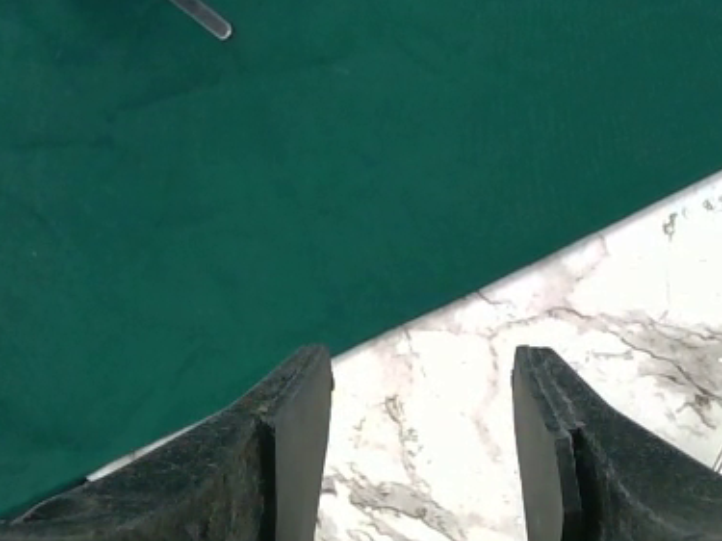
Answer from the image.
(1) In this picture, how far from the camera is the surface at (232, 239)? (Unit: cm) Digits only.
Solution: 40
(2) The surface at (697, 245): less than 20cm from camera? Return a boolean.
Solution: False
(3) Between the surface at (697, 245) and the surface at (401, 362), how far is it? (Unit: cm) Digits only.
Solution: 14
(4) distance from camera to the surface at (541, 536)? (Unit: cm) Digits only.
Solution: 10
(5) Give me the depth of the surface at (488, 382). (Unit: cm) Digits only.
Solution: 33
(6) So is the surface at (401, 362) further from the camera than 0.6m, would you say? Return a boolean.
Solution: False
